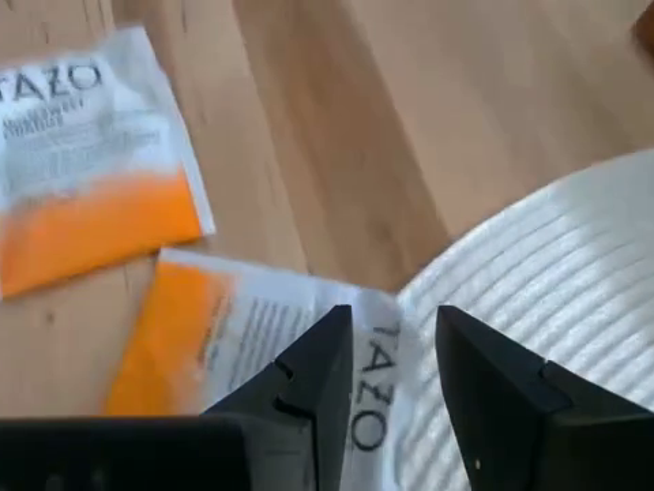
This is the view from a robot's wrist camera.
Q: Is the white-and-orange sachet at (230, 347) less than 10 centimeters out from the lens? (yes/no)
A: no
Q: Please compare the point at (454, 139) and the point at (512, 418) and say which is nearer to the camera.
A: the point at (512, 418)
Q: Range to the point at (402, 192)?
A: 14.0 centimeters
Q: Find the real distance, not the image one, between the point at (583, 302) and the white-and-orange sachet at (230, 347).
A: 10.2 centimeters
